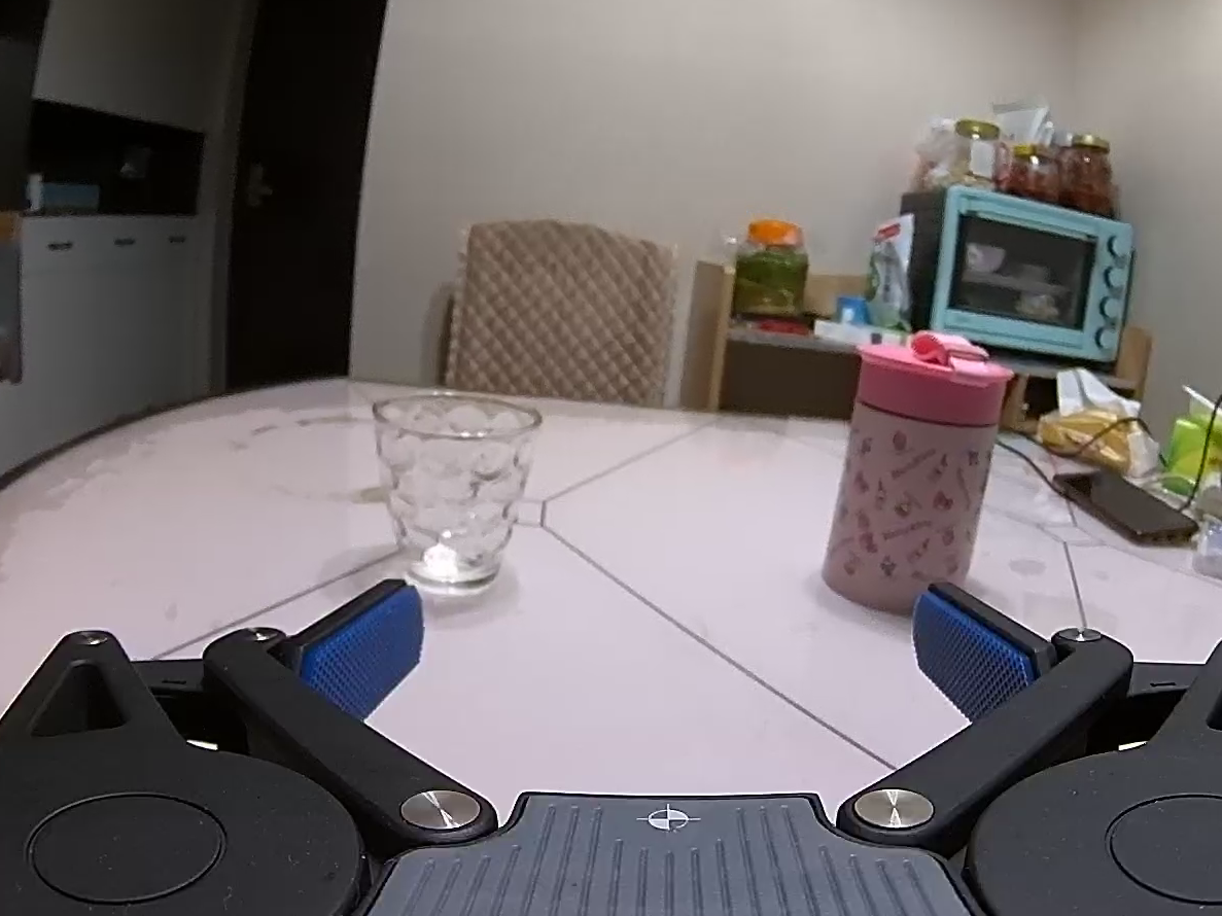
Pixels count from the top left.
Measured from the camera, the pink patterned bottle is 393 millimeters away.
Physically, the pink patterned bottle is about 155 millimeters in length.
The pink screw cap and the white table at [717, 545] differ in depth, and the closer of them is the pink screw cap.
